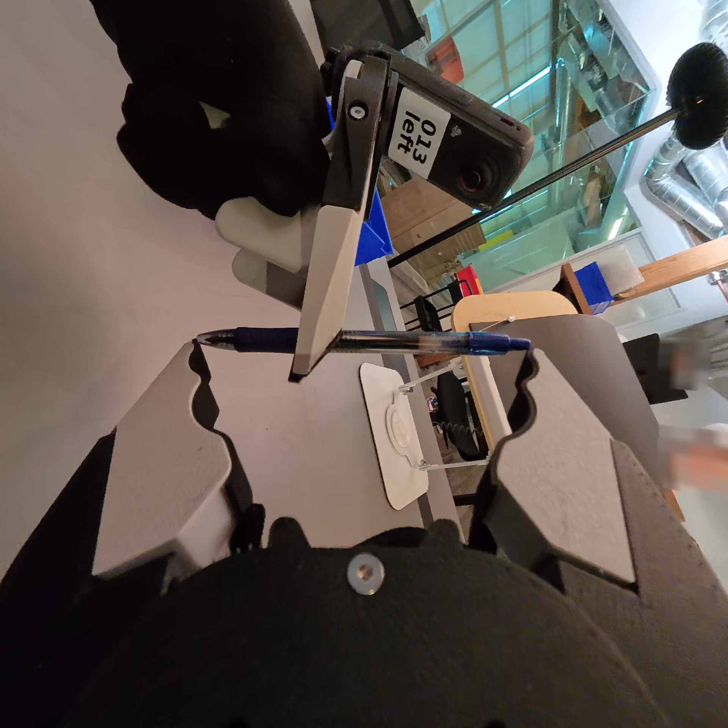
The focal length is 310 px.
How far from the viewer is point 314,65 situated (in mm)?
140

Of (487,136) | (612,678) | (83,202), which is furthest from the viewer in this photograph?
(83,202)

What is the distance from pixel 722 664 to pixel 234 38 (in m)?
0.21

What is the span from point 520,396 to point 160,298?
0.864 feet

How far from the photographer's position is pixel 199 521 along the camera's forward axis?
0.06 metres

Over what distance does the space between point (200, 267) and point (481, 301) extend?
1.266 feet

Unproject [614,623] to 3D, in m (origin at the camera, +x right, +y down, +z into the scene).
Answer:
(0.039, 0.040, 0.048)

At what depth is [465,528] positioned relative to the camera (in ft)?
8.88

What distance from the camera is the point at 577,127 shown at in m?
4.26

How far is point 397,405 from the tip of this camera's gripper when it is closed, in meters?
0.41

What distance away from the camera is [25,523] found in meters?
0.15

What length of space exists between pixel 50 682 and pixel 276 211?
0.13 m

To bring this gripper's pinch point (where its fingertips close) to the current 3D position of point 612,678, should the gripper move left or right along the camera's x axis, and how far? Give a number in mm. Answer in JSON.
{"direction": "right", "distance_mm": 32}

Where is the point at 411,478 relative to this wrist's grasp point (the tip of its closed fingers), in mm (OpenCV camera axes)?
(79, 205, 353)

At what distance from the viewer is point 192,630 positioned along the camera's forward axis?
43 mm

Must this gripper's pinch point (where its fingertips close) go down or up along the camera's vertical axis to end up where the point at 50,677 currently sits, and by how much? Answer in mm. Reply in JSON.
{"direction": "down", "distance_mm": 58}

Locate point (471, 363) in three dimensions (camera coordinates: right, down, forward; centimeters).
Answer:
(15.1, 0.0, 42.6)

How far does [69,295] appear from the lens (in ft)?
0.63

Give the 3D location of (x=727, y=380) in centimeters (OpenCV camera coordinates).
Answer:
(383.8, 17.4, 322.9)

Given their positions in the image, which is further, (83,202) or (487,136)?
(83,202)

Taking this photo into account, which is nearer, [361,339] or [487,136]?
[361,339]

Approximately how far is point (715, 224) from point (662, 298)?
76.8 cm

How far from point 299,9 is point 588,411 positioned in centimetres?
140.4

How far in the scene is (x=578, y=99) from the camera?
4.26 m

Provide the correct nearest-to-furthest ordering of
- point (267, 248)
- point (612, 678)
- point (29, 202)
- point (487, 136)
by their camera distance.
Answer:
point (612, 678) < point (267, 248) < point (487, 136) < point (29, 202)

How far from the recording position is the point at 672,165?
8.824ft
